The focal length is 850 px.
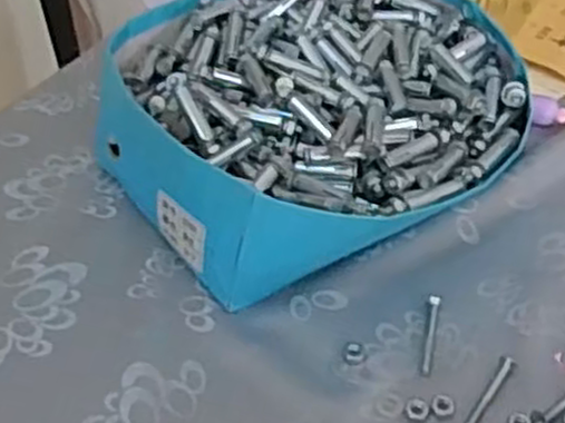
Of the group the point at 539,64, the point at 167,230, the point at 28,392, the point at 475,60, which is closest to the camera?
the point at 28,392

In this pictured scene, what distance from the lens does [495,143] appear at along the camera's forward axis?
22.35 inches

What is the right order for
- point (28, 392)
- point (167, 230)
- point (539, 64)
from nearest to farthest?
1. point (28, 392)
2. point (167, 230)
3. point (539, 64)

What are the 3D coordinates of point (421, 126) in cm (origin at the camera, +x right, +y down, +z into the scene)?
(9.4, -5.8, 57.5)

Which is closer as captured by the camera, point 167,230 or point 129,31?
point 167,230

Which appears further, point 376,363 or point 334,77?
point 334,77

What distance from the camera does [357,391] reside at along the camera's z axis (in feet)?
1.68

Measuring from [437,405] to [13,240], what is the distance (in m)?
0.31

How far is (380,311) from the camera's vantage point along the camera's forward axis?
0.55 meters

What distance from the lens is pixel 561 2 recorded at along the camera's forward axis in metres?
0.78

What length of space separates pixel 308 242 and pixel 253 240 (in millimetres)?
36

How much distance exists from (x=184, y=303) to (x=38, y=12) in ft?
2.93

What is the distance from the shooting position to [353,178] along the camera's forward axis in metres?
0.56

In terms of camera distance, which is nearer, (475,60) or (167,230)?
(167,230)

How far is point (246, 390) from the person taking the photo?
51.3 centimetres

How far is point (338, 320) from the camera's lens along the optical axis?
547 mm

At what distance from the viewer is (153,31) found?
652 millimetres

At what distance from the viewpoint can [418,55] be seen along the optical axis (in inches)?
24.28

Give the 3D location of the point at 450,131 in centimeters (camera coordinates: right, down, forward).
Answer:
(11.4, -5.4, 57.3)

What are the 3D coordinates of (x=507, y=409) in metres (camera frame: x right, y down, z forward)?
(0.132, 0.116, 0.500)

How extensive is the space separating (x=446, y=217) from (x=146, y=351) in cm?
23.3

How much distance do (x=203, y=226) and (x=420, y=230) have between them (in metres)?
0.16

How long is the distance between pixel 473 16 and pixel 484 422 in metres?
0.31
